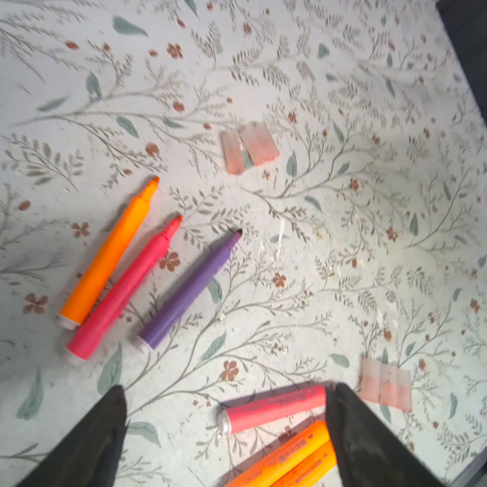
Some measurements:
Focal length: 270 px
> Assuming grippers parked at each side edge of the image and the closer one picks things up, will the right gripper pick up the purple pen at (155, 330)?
no
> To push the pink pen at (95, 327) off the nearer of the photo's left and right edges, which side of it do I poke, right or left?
right
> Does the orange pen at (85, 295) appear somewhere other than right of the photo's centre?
yes
